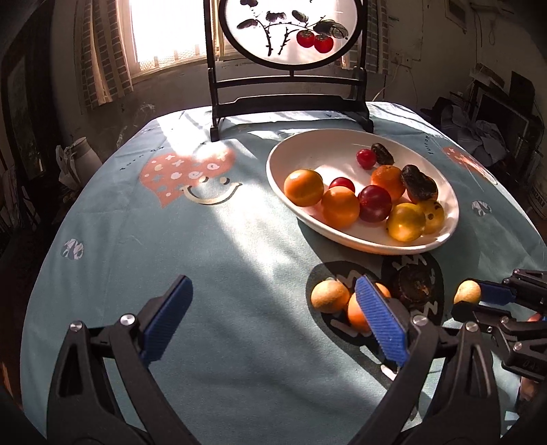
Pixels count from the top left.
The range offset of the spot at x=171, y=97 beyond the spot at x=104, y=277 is 0.69 metres.
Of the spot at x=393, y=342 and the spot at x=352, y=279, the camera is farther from the spot at x=352, y=279.
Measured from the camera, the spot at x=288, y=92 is 0.93 metres away.
